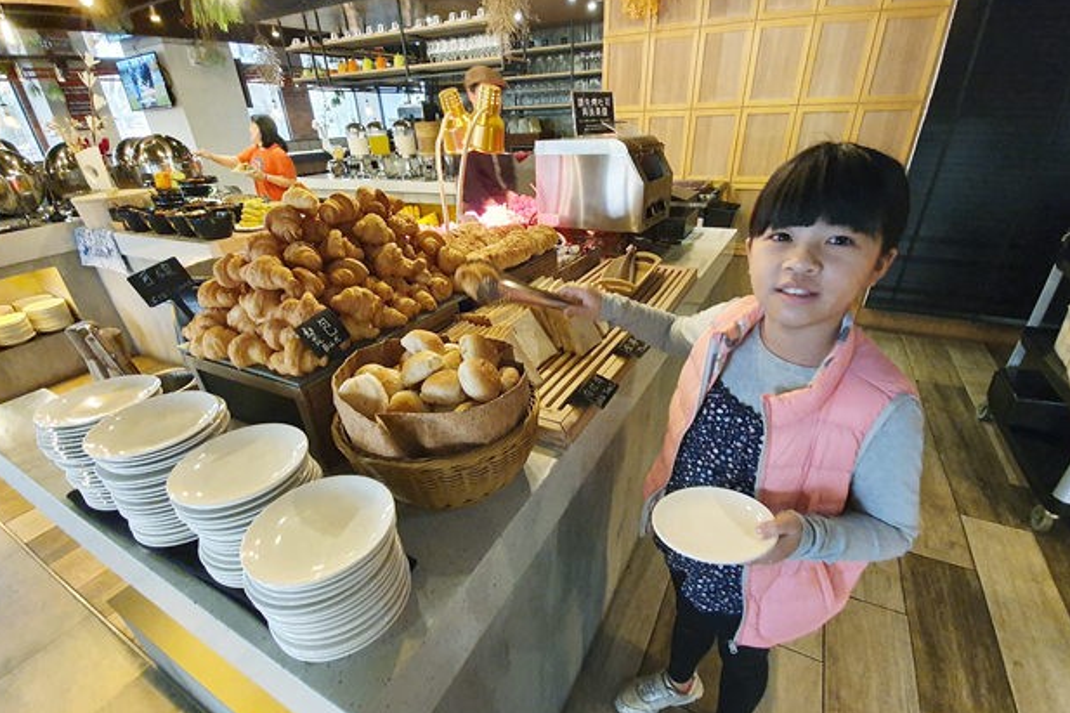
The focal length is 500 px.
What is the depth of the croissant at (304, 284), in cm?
120.6
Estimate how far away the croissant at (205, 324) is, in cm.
127.5
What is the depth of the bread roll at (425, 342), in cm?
108.8
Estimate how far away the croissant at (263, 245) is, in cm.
124.6
